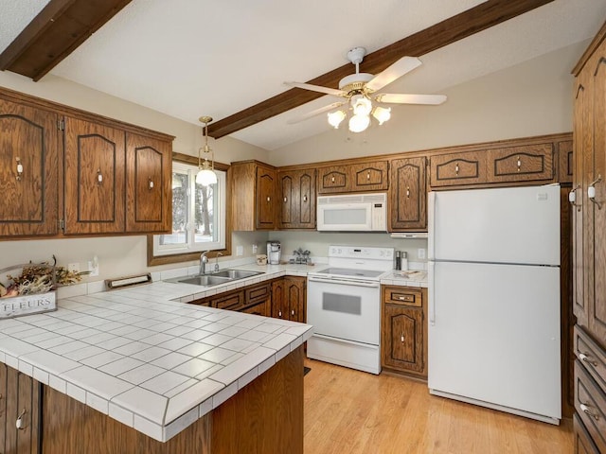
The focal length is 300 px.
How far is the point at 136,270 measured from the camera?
2527 mm

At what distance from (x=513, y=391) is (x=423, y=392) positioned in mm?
660

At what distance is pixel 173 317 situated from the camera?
1.66 metres

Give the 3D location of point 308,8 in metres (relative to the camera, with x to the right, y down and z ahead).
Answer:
(0.03, -1.33, 1.86)

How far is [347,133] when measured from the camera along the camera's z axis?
3.64 m

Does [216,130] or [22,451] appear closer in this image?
[22,451]

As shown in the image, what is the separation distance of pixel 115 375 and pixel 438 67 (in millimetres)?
3195

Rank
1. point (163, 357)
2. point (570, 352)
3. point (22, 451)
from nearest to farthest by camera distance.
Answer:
point (163, 357), point (22, 451), point (570, 352)

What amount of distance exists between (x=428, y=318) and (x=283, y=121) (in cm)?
245

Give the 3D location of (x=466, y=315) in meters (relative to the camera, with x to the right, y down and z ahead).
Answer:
(1.28, 0.69, 2.38)

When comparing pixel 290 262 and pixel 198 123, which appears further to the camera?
pixel 290 262

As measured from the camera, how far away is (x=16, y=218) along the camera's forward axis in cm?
155

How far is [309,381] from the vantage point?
276 centimetres

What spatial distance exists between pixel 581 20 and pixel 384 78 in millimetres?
1829

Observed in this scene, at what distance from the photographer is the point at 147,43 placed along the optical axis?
1.90 metres

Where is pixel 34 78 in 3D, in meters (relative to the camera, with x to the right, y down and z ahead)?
(-1.65, -0.91, 1.87)

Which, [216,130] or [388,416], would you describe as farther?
[216,130]

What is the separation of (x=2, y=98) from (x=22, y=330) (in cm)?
114

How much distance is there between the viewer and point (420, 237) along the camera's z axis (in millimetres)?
3121

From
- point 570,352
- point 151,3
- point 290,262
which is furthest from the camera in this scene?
point 290,262

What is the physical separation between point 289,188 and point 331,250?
0.91m

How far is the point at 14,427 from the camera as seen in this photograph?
1384 mm

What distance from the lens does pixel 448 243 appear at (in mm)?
2436
